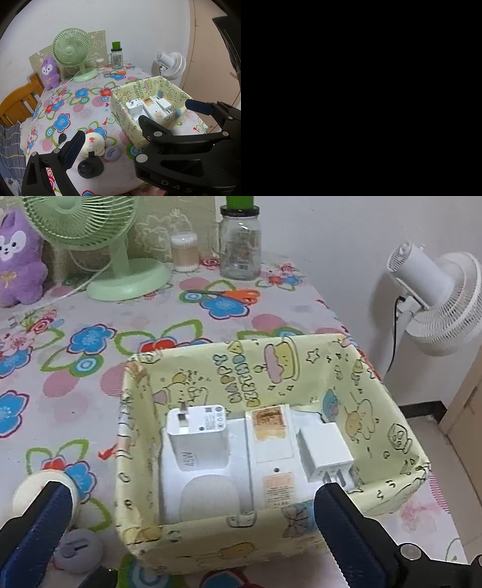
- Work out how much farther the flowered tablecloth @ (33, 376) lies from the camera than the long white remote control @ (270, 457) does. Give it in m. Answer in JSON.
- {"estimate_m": 0.106}
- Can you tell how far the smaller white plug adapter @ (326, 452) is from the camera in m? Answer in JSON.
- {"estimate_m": 0.259}
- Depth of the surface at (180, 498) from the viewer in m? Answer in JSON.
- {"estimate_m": 0.250}
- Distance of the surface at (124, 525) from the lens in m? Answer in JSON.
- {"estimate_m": 0.141}
